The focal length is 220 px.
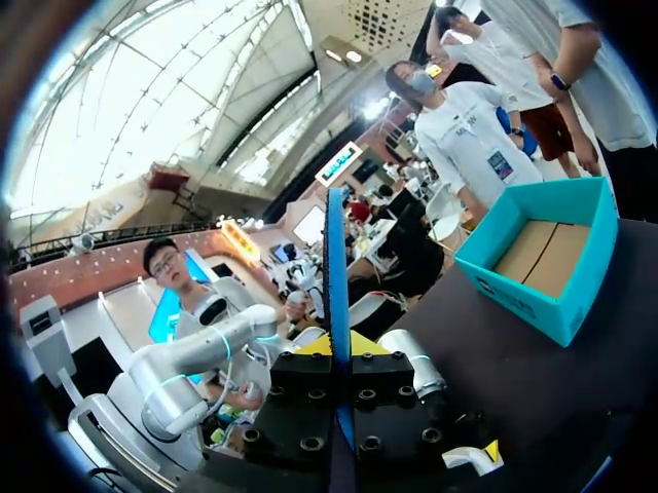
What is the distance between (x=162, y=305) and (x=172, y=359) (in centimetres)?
134.0

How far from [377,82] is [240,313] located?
295.23 inches

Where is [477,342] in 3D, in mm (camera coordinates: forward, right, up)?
(410, 318, -213)

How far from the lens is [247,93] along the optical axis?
13.561 ft

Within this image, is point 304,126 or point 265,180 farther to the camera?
point 265,180

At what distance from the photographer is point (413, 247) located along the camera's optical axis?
165.3 cm

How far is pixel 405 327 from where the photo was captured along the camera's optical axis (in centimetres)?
73.3

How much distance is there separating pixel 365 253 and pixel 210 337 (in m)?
2.224

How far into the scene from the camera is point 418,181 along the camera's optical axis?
4432 millimetres

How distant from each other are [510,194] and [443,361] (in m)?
0.521

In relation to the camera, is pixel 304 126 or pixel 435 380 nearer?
pixel 435 380

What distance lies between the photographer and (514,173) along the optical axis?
0.616 metres

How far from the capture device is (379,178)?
684.4 centimetres

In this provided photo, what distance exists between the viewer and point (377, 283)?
62.92 inches

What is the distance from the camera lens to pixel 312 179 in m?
7.351

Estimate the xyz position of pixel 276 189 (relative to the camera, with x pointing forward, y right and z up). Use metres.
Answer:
(7.306, -2.422, 2.277)
